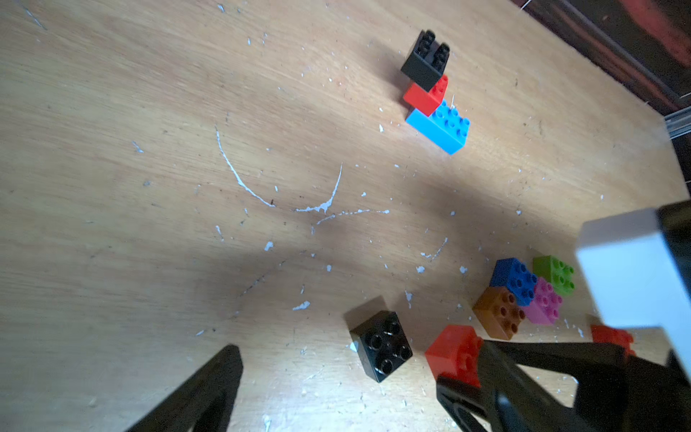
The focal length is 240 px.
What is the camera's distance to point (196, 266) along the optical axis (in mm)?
153

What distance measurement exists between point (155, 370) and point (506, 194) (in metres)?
0.346

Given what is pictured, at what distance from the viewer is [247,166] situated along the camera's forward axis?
180 millimetres

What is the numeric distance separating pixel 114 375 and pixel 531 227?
15.14 inches

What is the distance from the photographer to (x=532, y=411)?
0.065 metres

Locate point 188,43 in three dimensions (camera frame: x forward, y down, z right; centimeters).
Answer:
(18.6, -12.6, -12.7)

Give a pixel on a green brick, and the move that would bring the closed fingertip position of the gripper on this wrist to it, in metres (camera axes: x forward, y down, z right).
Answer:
(554, 274), offset (0.162, 0.005, 0.214)

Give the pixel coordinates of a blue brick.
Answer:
(514,278)

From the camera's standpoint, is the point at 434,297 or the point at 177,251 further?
the point at 434,297

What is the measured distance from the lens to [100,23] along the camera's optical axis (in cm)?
16.7

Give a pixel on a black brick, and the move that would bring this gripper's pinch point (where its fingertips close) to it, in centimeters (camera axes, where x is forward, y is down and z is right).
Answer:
[425,60], offset (10.9, -17.5, 6.1)

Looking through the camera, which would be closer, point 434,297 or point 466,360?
point 466,360

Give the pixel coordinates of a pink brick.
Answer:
[544, 303]

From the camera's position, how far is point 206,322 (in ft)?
0.484

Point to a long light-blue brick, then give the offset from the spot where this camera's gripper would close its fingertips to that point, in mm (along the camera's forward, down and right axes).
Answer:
(441, 126), offset (151, -138, 90)

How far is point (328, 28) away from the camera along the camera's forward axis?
24.6 centimetres

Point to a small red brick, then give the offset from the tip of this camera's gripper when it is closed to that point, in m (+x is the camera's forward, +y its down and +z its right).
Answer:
[425, 94], offset (0.129, -0.158, 0.067)

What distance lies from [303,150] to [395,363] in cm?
16.7

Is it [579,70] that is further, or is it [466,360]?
[579,70]

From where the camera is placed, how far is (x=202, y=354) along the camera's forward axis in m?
0.143

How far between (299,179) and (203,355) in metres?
0.126

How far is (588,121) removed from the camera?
16.83 inches

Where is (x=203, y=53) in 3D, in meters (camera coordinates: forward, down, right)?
(0.189, -0.121, -0.117)
